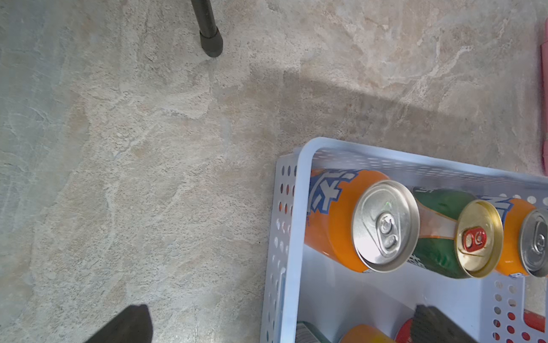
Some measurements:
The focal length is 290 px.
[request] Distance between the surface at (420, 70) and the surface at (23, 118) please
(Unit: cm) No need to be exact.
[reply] 39 cm
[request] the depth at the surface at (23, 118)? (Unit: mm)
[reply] 204 mm
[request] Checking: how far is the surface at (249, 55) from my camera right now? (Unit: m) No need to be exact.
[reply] 0.26 m
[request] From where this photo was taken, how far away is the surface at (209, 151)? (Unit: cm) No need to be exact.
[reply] 25 cm
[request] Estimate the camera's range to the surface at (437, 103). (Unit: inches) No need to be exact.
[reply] 14 in
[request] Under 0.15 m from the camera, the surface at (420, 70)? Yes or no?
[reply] no
